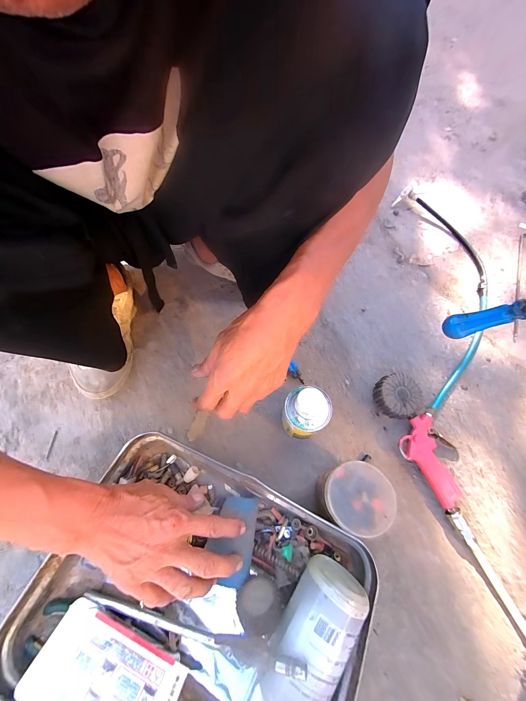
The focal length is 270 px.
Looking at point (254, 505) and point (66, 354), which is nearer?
point (66, 354)

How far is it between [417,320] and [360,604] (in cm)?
45.3

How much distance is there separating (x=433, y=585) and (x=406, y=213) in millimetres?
719

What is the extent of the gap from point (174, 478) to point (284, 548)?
176 mm

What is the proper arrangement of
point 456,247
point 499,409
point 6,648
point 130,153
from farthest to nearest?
point 456,247 → point 499,409 → point 6,648 → point 130,153

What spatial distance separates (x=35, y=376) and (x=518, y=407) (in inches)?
32.74

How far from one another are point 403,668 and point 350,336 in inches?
17.86

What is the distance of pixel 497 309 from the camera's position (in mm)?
253

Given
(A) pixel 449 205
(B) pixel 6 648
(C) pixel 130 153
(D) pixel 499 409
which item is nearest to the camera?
(C) pixel 130 153

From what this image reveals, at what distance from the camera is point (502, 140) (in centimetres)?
76.7

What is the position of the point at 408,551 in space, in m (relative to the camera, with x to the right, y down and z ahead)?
(0.207, 0.284, 0.377)

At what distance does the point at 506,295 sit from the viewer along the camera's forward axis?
0.54 metres

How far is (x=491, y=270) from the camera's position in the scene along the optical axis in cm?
56.7

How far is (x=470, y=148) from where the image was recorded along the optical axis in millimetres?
748

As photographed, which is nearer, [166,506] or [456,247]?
[166,506]

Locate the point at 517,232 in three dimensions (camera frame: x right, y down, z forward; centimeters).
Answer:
(58.7, -27.3, 61.4)

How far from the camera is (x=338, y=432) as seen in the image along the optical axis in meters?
0.45

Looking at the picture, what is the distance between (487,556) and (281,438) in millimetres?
321

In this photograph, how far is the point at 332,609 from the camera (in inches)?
10.48

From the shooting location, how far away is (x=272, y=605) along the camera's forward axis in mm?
293

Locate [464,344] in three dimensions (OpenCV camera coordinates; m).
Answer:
(0.374, -0.011, 0.493)

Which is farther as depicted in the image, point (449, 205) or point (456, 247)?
point (449, 205)

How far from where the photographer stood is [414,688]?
312mm
